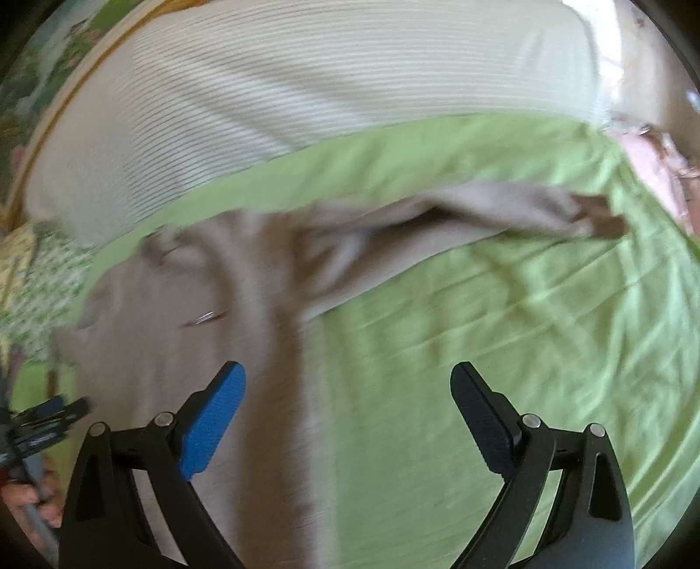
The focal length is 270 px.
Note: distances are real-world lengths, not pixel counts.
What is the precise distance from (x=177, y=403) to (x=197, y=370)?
0.134ft

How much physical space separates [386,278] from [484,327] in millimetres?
90

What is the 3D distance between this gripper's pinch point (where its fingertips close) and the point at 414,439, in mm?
77

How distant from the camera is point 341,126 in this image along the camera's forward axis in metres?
0.323

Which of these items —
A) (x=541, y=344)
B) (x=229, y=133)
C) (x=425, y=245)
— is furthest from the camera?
(x=229, y=133)

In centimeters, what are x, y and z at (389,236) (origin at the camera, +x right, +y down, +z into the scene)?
(3.8, -5.0, 23.7)

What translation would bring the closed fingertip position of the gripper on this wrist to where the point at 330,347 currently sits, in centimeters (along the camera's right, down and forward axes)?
(-1.5, 0.7, 8.1)

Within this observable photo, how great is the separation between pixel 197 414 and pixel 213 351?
187mm

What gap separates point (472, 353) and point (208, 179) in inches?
16.54

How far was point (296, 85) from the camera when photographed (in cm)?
26.8

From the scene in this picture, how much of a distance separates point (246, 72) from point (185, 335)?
329mm

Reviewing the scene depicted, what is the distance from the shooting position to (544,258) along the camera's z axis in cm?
18.8

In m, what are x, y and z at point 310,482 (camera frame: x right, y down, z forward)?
(-0.023, 0.119, 0.137)

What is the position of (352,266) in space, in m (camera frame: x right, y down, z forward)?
(0.004, -0.023, 0.235)

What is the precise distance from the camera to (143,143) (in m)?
0.281

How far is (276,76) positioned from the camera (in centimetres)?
25.3

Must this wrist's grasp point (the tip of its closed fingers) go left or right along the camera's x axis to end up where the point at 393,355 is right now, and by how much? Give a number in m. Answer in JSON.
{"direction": "right", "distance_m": 0.033}

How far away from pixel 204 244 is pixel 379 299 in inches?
9.12

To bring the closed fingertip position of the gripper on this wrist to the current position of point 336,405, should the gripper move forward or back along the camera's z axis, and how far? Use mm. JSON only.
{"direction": "forward", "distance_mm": 53}

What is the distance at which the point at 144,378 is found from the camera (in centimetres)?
21.6

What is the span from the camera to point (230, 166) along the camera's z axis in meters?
0.348

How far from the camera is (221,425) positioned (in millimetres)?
81

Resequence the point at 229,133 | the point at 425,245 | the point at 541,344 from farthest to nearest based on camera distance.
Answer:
the point at 229,133
the point at 425,245
the point at 541,344

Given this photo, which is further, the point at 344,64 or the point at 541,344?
the point at 344,64

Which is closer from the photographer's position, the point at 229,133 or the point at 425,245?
the point at 425,245

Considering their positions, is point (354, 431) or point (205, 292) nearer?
point (354, 431)

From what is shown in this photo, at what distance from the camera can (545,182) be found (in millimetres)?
248
